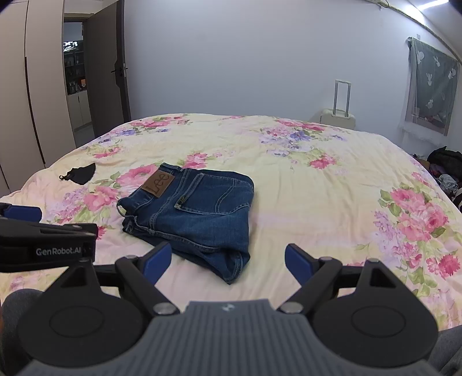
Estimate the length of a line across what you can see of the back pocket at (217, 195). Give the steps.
Real size ~ 14.0 cm
Edges: (186, 191), (251, 201)
Apparent size = sqrt((251 - 186)**2 + (201 - 191)**2) = 66 px
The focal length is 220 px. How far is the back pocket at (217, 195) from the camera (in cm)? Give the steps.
Depth = focal length * real size / apparent size = 220 * 14.0 / 66 = 46.7 cm
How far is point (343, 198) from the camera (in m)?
0.505
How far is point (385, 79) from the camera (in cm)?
162.7
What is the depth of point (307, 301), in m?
0.061
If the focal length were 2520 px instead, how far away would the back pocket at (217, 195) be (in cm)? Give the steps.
Depth = focal length * real size / apparent size = 2520 * 14.0 / 66 = 534.5 cm
